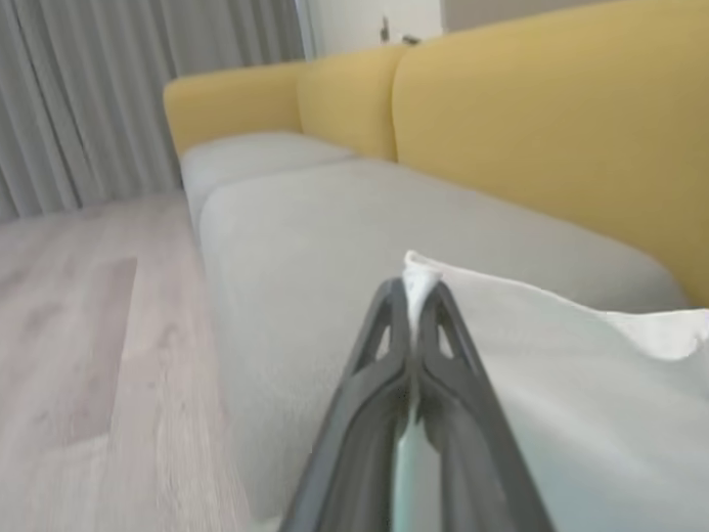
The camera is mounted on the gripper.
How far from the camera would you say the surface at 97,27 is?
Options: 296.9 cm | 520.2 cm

296.9 cm

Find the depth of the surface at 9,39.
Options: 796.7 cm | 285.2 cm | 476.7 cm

285.2 cm

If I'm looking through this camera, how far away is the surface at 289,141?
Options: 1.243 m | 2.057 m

2.057 m

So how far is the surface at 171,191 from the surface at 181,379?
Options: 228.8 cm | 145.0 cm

228.8 cm

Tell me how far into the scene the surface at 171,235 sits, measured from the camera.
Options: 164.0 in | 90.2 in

90.2 in

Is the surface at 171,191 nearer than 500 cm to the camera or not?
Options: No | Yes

Yes

